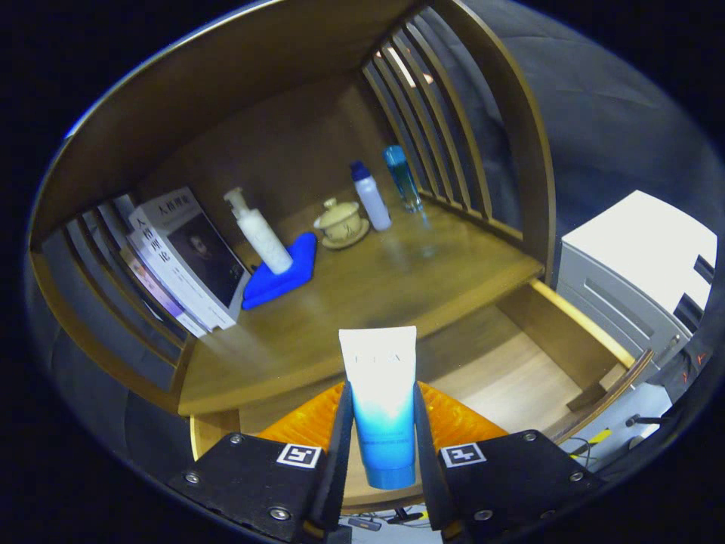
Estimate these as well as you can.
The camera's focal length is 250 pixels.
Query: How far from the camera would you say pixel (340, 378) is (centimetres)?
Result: 21.6 cm
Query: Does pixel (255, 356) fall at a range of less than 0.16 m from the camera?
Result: nope
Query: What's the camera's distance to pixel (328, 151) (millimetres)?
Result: 417 mm
